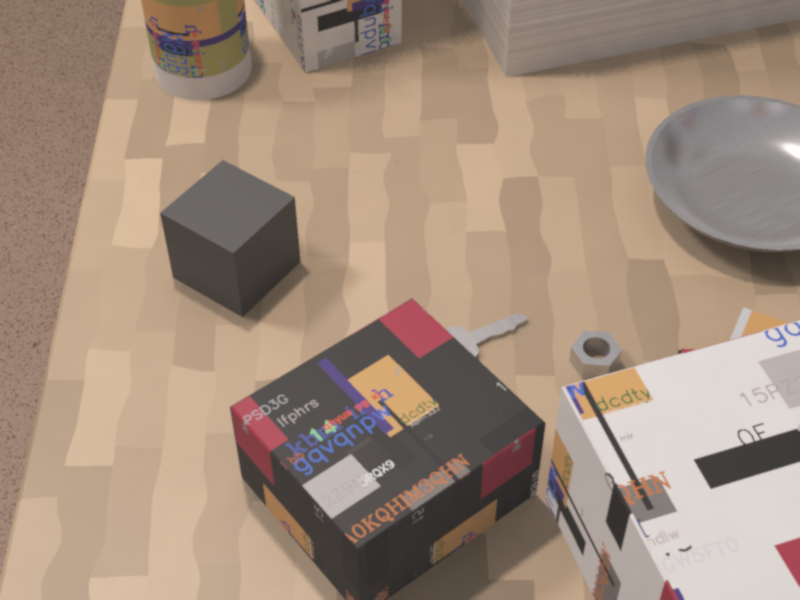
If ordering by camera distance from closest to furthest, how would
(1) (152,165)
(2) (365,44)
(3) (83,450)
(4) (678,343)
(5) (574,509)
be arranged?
1. (5) (574,509)
2. (3) (83,450)
3. (4) (678,343)
4. (1) (152,165)
5. (2) (365,44)

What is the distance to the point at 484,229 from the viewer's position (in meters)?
0.64

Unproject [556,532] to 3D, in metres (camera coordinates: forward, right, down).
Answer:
(0.524, 0.063, 0.093)

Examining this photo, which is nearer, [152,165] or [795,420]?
[795,420]

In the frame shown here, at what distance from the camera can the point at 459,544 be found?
20.35 inches

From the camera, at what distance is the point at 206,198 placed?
1.939 ft

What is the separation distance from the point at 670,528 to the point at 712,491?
1.9cm

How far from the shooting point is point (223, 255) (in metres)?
0.57

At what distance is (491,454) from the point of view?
489 mm

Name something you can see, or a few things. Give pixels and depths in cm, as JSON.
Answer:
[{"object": "nut", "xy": [595, 345], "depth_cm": 58.3}, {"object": "cube", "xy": [232, 237], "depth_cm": 57.5}]

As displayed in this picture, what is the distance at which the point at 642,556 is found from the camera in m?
0.38

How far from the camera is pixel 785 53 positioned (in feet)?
2.39

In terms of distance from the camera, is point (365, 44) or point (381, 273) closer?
point (381, 273)

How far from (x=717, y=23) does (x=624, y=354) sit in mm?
244

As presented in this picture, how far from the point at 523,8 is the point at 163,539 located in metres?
0.34

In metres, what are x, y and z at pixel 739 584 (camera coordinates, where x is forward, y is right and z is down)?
(0.368, 0.096, 0.080)

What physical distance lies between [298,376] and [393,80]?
9.91 inches

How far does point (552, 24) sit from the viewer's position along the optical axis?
697 mm
